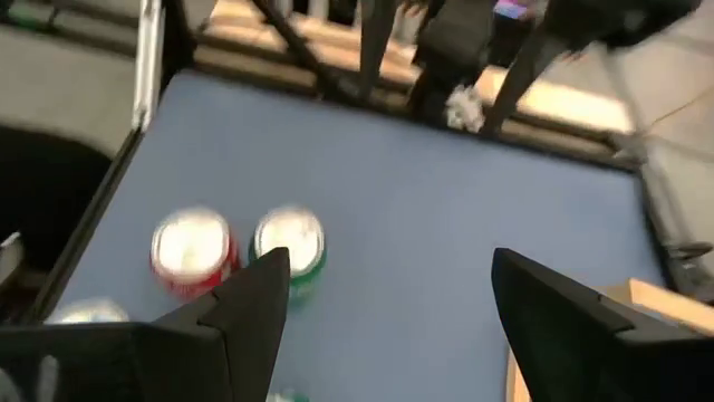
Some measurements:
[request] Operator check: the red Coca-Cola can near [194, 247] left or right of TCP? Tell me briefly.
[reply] Hmm, left.
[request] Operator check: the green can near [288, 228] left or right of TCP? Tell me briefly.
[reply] Hmm, left.
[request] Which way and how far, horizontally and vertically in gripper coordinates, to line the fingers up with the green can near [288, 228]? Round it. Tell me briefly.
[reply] Move the gripper 0.07 m left and 0.06 m down.
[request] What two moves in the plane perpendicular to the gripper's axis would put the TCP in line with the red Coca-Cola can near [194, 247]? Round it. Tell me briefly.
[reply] Move the gripper 0.13 m left and 0.06 m down.
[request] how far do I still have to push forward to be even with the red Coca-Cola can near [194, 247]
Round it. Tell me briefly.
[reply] Estimated 0.13 m.
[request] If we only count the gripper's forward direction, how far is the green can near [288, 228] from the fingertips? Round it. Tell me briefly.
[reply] 0.16 m.
